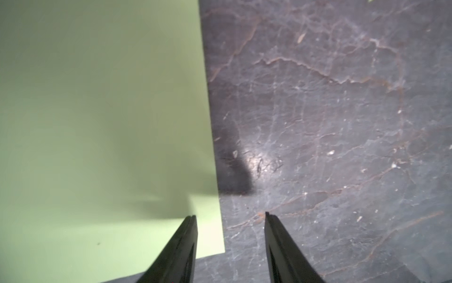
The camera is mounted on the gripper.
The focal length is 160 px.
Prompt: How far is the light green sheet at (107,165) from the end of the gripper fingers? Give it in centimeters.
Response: 7.3 cm

